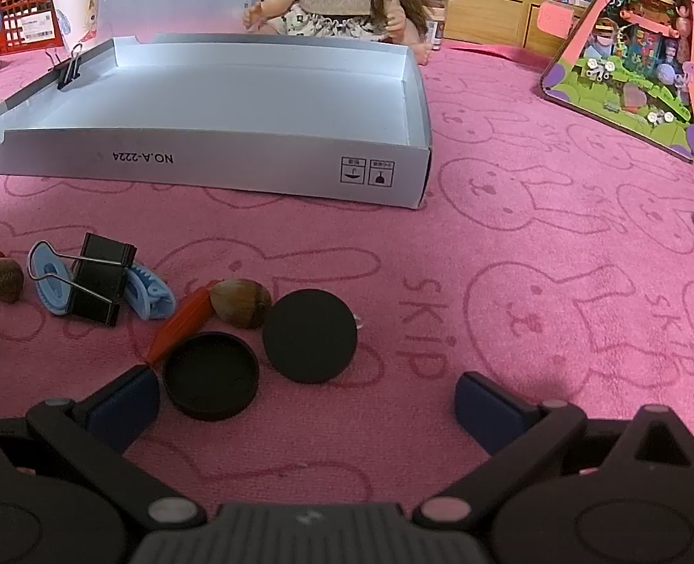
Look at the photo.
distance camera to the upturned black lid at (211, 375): 155 mm
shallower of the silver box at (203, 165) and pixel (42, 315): pixel (42, 315)
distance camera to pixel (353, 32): 488 mm
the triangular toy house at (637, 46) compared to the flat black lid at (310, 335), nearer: the flat black lid
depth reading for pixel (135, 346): 164 mm
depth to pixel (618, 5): 326 mm
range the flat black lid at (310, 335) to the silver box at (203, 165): 125 mm
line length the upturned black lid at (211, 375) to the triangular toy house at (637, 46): 463 mm
